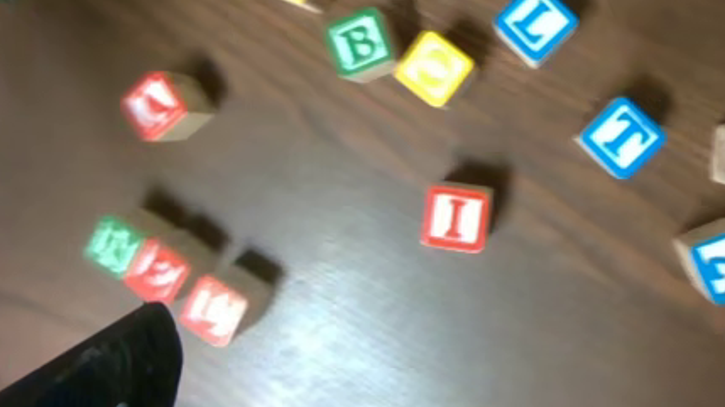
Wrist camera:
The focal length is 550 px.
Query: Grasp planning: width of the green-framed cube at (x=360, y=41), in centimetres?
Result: About 3.2 centimetres
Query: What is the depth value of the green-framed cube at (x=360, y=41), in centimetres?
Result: About 28.8 centimetres
